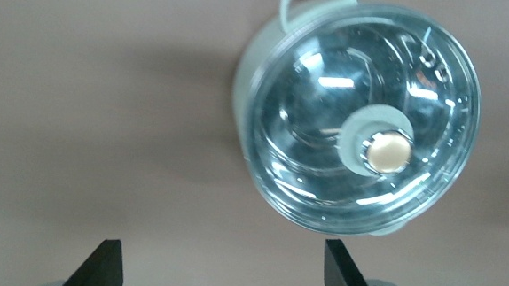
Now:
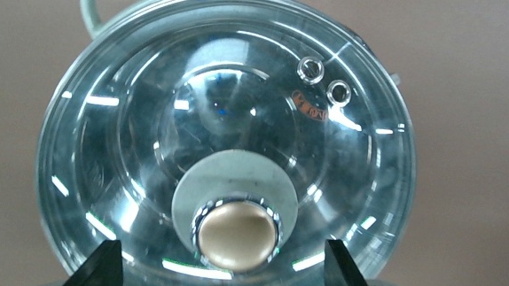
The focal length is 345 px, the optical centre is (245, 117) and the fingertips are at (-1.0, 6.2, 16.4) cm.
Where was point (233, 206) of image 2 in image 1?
[388, 134]
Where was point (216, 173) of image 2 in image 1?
[370, 118]
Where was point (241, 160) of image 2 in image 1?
[384, 109]
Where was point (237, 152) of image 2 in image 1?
[381, 105]
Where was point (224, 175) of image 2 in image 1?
[375, 119]
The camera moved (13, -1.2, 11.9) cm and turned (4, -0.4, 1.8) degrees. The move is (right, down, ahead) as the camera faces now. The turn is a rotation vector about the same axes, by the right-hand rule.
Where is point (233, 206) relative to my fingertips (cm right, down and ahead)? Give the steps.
In image 1: (388, 134)
Lens distortion: small
Corrected for the turn = (388, 134) rotated by (-4, 0.4, -1.8) degrees = (392, 154)
Shift in x = 392 − 233 = 159 px
Pixels from centre = 392 − 245 = 147 px
Depth = (focal length × move right − pixels from centre × move ahead) / shift = (345 × 13 − 147 × 11.9) / 159 = (4485 − 1749.3) / 159 = 2735.7 / 159 = 17.2 cm
Right of the camera = (x − centre x) × depth / focal length = (233 − 245) × 17.2 / 345 = -0.6 cm
Down from the camera = (y − centre y) × depth / focal length = (206 − 117) × 17.2 / 345 = 4.4 cm
From the fingertips = (right, down, depth) − fingertips = (-0.6, 4.4, 17.2) − (-1.0, 6.2, 16.4) = (0.4, -1.8, 0.8) cm
Between the fingers? maybe
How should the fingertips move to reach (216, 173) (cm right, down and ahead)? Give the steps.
In image 1: (370, 118)
Lens distortion: small
Corrected for the turn = (370, 118) rotated by (-4, 0.4, -1.8) degrees = (373, 138)
Shift in x = 373 − 216 = 157 px
Pixels from centre = 373 − 245 = 128 px
Depth = (focal length × move right − pixels from centre × move ahead) / shift = (345 × 13 − 128 × 11.9) / 157 = (4485 − 1523.2) / 157 = 2961.8 / 157 = 18.9 cm
Right of the camera = (x − centre x) × depth / focal length = (216 − 245) × 18.9 / 345 = -1.6 cm
Down from the camera = (y − centre y) × depth / focal length = (173 − 117) × 18.9 / 345 = 3.1 cm
From the fingertips = (right, down, depth) − fingertips = (-1.6, 3.1, 18.9) − (-1.0, 6.2, 16.4) = (-0.6, -3.1, 2.5) cm
Between the fingers? no
